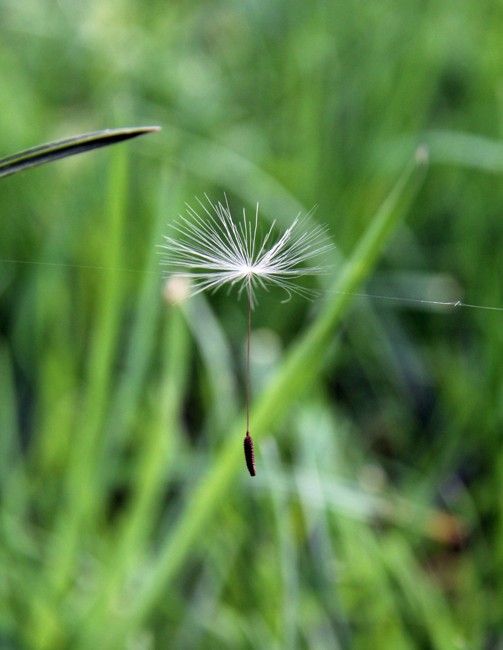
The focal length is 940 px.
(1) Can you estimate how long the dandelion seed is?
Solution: Approximately 0.9 in.
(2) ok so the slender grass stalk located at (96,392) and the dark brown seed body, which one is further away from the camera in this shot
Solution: That would be the slender grass stalk.
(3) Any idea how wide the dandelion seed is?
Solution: 0.5 in or so.
